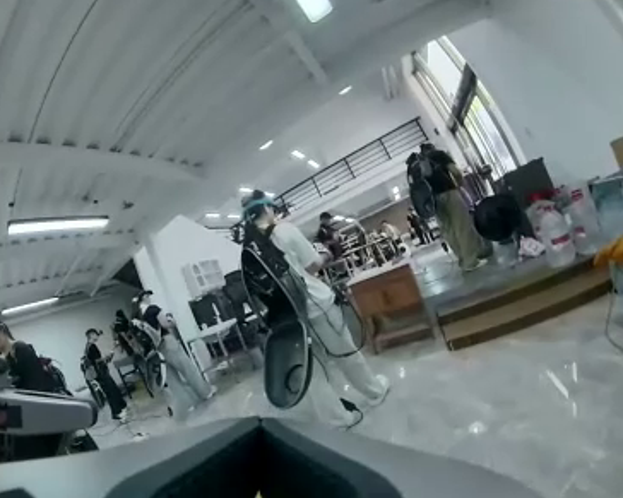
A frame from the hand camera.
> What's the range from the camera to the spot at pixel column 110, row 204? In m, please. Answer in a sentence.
From where the picture was taken, the spot at pixel column 110, row 204 is about 2.81 m away.
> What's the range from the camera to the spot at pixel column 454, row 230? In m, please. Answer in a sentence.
From where the picture was taken, the spot at pixel column 454, row 230 is about 3.17 m away.
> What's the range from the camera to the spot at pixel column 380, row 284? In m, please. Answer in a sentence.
From where the picture was taken, the spot at pixel column 380, row 284 is about 2.50 m away.
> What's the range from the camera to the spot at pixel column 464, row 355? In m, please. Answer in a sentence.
From where the picture was taken, the spot at pixel column 464, row 355 is about 1.84 m away.
